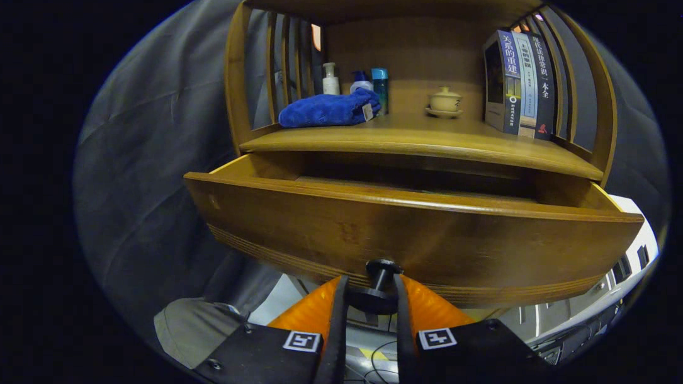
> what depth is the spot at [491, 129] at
28.3 cm.
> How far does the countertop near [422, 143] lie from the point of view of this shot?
21.3 cm.
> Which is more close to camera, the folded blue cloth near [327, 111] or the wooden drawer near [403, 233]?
The wooden drawer.
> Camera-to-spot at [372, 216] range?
11.6 cm.
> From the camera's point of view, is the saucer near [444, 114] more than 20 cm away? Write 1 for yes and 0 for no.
1
